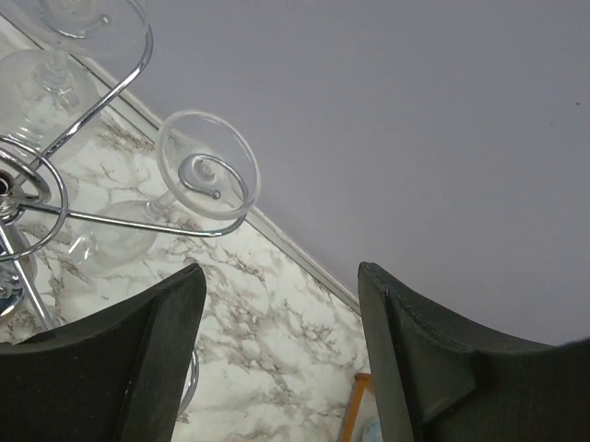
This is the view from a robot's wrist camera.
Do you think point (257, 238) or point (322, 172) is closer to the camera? point (322, 172)
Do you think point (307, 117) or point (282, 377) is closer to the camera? point (307, 117)
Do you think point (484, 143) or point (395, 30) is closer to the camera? point (395, 30)
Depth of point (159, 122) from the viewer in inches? 22.5
